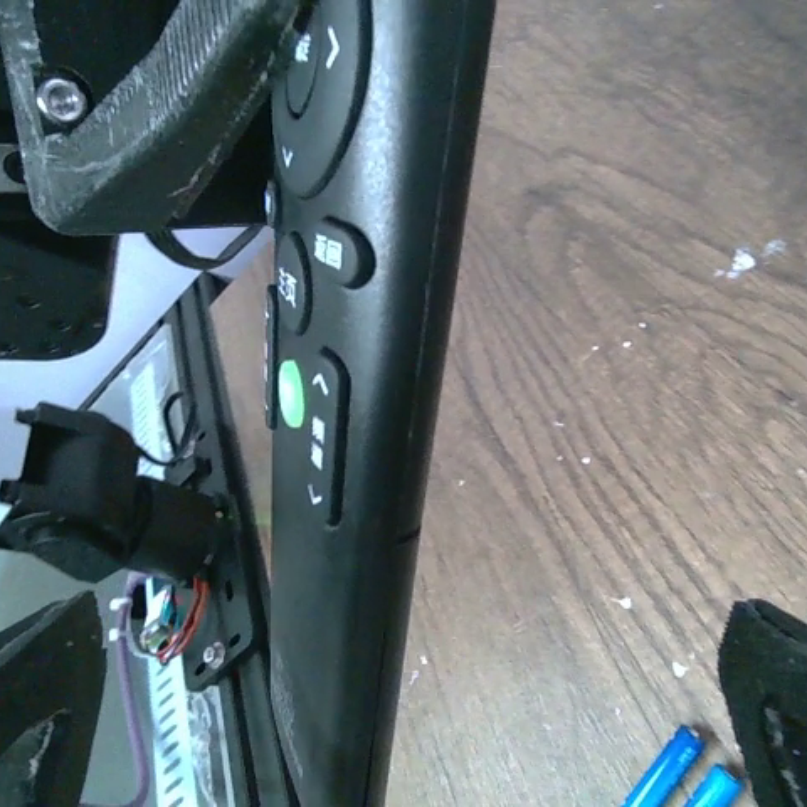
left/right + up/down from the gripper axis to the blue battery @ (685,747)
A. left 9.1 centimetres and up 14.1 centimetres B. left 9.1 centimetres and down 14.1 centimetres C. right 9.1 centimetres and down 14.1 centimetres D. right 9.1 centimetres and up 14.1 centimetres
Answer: C
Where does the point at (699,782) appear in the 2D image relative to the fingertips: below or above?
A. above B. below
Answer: B
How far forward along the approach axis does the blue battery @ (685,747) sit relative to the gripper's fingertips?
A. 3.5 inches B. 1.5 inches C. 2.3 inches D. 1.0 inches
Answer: A
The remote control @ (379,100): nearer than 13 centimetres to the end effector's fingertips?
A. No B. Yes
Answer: B
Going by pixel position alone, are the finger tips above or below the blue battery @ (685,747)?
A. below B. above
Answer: B
